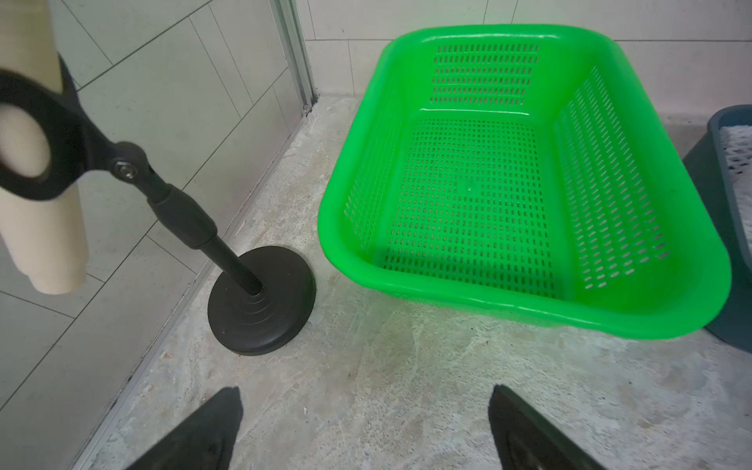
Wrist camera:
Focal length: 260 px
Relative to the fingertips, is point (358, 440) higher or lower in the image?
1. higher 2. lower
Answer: 2.
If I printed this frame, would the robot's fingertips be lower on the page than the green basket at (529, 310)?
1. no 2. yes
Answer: 2.
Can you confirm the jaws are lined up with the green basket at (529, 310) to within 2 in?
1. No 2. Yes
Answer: 1.
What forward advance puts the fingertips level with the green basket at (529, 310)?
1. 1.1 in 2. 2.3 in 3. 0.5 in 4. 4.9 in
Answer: 2.
